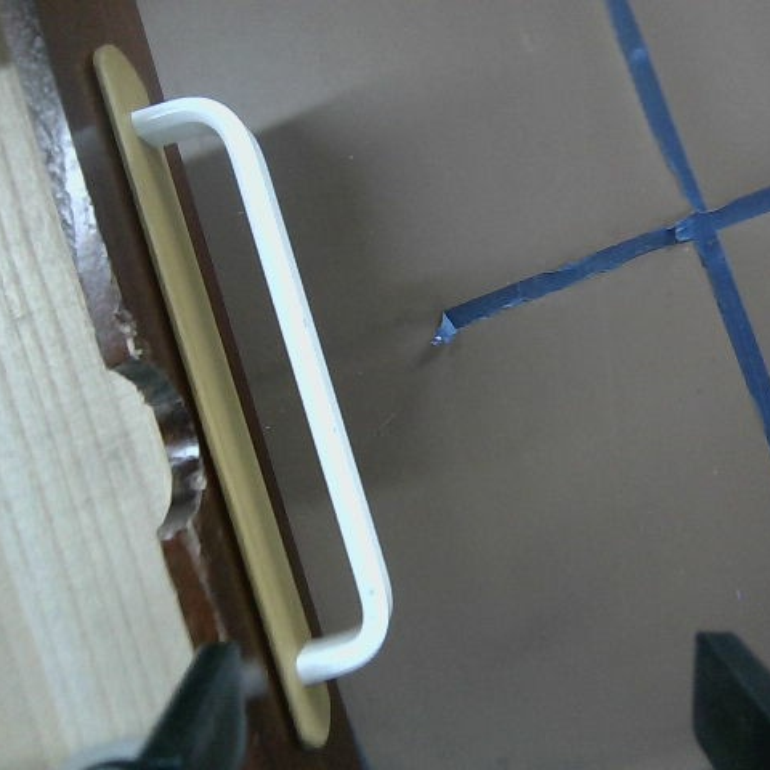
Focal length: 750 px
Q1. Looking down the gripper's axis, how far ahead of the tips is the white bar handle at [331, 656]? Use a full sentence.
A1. Moving straight along its axis, the tool tip reaches the level of the white bar handle at [331, 656] after 45 millimetres.

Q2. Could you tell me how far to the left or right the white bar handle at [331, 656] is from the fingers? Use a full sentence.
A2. To be in line with the white bar handle at [331, 656], the fingertips should slide 34 millimetres left.

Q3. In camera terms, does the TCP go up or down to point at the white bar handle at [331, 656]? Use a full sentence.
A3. To be aimed dead at the white bar handle at [331, 656], I should move in my camera view down.

